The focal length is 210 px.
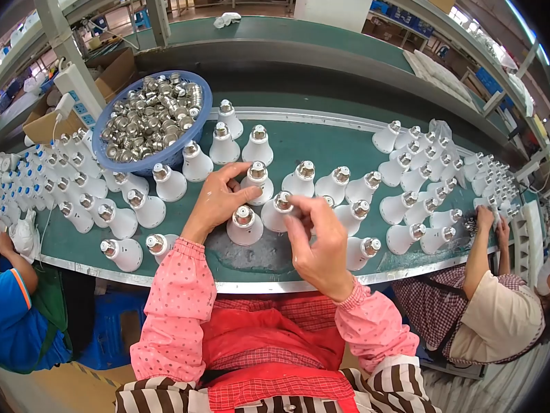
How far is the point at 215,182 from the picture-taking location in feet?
1.074

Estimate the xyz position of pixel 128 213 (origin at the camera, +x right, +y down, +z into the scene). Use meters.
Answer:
(-0.289, 0.012, 0.344)

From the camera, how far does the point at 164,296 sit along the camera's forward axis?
0.250 metres

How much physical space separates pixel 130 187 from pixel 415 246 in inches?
24.63

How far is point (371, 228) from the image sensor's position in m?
0.420

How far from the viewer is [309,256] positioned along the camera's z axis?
0.817 feet

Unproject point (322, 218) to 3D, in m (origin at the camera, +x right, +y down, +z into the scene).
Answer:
(0.054, 0.014, 0.238)

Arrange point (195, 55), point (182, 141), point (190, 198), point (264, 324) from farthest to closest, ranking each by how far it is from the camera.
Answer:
point (195, 55) → point (264, 324) → point (190, 198) → point (182, 141)

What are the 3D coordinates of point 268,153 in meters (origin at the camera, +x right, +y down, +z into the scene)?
(-0.014, -0.107, 0.422)

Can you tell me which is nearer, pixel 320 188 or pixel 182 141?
pixel 182 141

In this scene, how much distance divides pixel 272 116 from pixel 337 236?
0.370m

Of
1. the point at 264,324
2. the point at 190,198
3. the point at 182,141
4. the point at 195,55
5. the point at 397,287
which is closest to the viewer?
the point at 182,141

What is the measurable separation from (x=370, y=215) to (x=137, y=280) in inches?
19.47

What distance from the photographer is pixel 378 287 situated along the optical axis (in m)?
0.834

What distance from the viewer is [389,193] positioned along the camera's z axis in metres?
0.445

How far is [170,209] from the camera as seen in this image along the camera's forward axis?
37.9cm

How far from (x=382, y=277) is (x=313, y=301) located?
7.16 inches

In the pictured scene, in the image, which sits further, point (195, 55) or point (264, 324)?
point (195, 55)

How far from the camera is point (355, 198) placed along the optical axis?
0.405m

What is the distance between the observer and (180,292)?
26.9 cm

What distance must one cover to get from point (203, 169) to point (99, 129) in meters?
0.276

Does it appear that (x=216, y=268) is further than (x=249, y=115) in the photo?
No

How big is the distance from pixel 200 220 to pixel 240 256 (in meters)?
0.105
